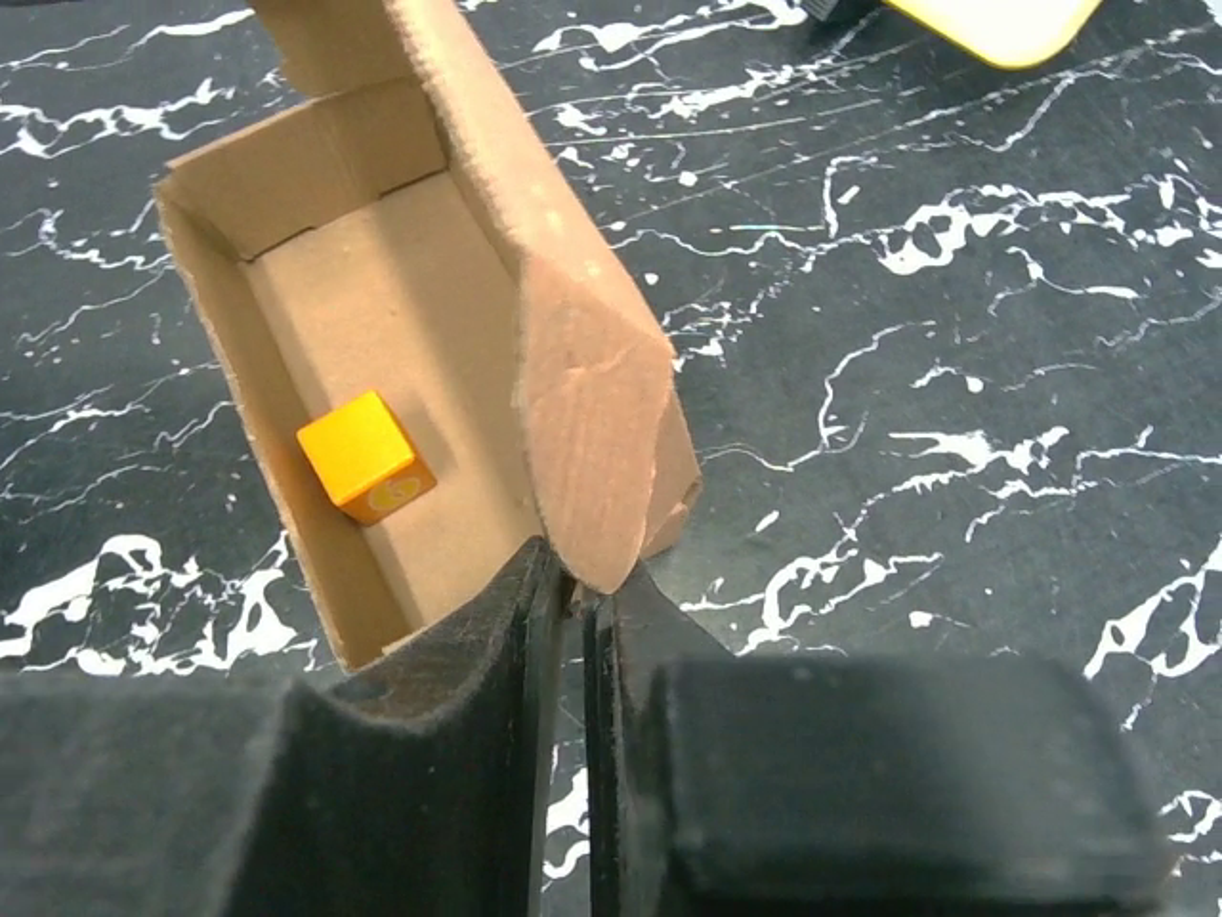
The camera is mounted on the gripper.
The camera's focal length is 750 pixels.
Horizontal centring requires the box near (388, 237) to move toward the right.
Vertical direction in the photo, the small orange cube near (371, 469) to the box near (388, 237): up.
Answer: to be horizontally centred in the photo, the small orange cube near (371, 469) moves right.
